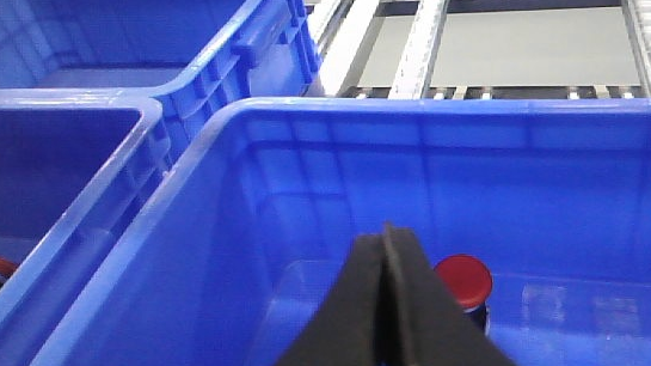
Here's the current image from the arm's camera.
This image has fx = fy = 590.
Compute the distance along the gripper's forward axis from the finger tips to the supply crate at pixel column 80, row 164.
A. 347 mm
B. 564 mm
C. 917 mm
A
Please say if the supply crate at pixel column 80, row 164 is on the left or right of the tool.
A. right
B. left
B
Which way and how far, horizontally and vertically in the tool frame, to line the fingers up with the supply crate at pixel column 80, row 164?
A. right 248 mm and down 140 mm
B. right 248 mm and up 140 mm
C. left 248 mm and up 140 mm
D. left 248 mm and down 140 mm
D
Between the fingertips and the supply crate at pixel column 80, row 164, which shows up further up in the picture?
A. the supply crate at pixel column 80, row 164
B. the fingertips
A
